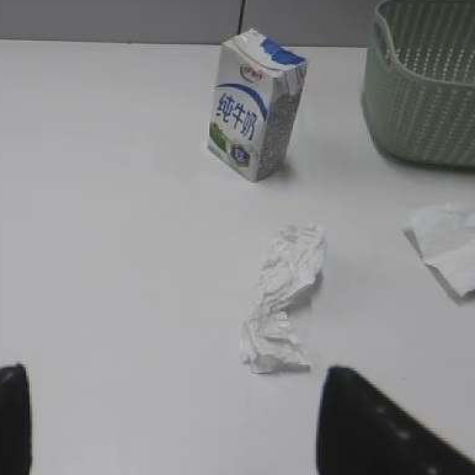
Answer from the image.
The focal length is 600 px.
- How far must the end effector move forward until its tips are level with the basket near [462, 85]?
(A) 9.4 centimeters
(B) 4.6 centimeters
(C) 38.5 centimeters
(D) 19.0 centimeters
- C
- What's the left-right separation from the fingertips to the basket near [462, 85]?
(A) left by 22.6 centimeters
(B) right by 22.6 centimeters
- B
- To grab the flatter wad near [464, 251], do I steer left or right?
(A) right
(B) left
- A
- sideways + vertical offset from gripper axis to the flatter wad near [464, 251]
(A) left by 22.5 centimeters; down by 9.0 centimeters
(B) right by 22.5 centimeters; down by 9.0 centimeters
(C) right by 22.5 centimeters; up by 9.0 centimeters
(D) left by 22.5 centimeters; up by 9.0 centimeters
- B
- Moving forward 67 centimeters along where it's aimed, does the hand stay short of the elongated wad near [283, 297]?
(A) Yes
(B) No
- B
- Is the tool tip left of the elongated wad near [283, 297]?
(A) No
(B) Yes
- B
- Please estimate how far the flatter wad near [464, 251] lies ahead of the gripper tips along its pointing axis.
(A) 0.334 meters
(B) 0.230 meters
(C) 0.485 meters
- A
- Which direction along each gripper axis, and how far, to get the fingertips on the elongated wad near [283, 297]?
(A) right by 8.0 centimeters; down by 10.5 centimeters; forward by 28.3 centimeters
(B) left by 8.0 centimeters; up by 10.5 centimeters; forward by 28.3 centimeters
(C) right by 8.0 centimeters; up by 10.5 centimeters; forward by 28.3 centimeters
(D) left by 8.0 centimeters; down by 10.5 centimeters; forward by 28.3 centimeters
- A
